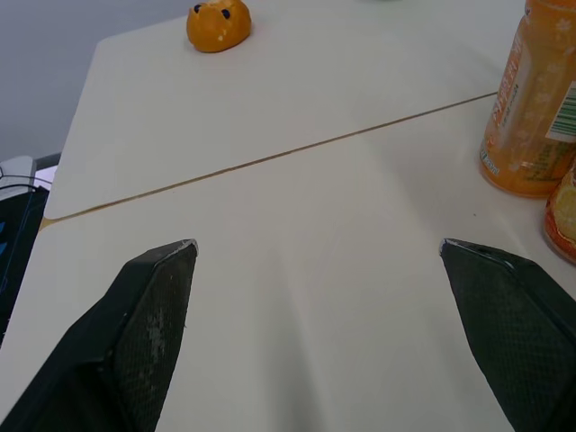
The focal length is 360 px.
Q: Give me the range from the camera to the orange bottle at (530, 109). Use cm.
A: 18.3 cm or so.
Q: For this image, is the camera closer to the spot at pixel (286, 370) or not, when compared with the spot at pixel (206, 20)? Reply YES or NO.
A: YES.
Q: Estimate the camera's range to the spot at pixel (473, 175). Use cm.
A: Its depth is about 23.5 cm.
